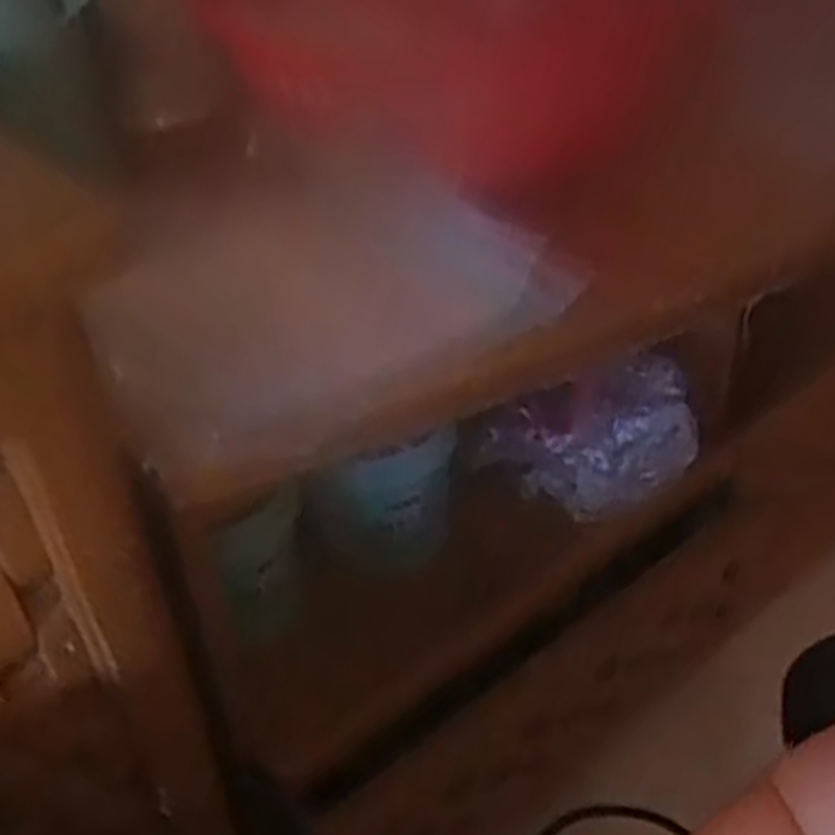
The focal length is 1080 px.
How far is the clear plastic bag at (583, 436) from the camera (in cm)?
85.4
